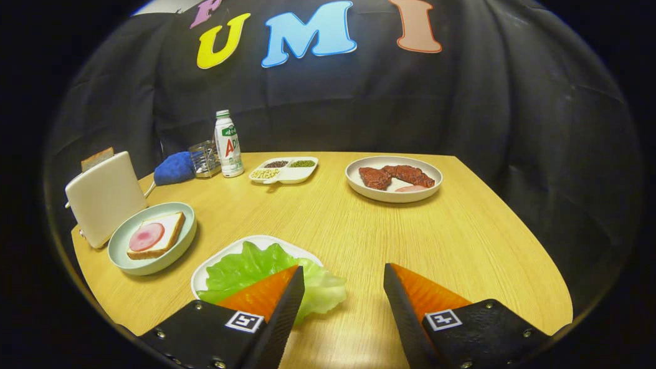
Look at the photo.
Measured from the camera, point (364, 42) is 501 millimeters away.
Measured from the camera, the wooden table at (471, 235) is 235 millimeters away.
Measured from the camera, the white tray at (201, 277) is 184 millimeters away.
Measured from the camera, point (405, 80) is 552 millimeters away.
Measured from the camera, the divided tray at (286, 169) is 515 millimeters away.
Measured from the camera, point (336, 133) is 681 millimeters away.
